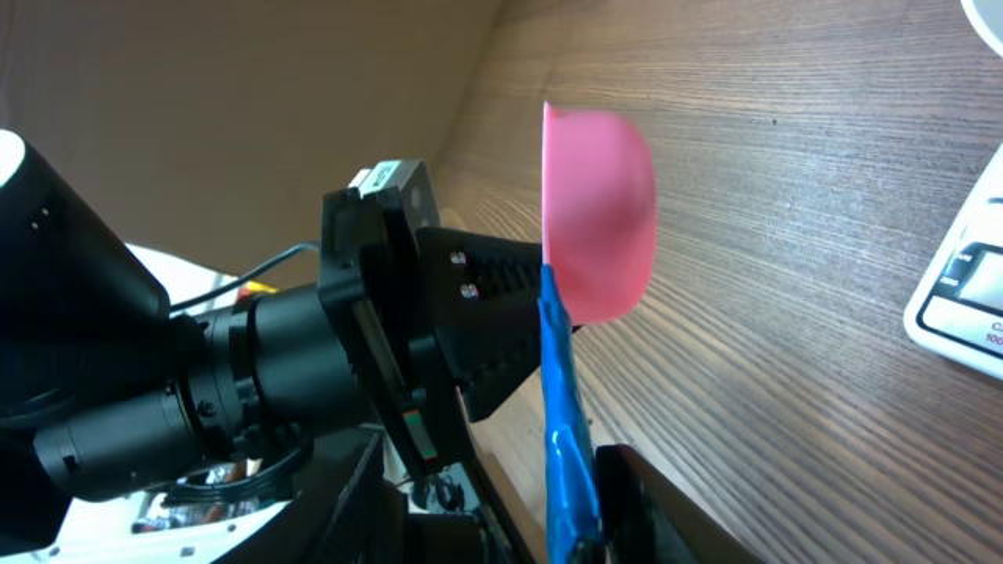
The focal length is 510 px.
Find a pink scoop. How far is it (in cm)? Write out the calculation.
Pixel: (601, 210)
Endpoints: (599, 112), (599, 321)
Apparent size = 321 - 112 = 209 px
Physical size: about 6.6 cm
Depth = focal length * physical size / apparent size = 510 * 6.6 / 209 = 16.1 cm
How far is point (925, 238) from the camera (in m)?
0.227
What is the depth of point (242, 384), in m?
0.162
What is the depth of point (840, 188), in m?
0.265
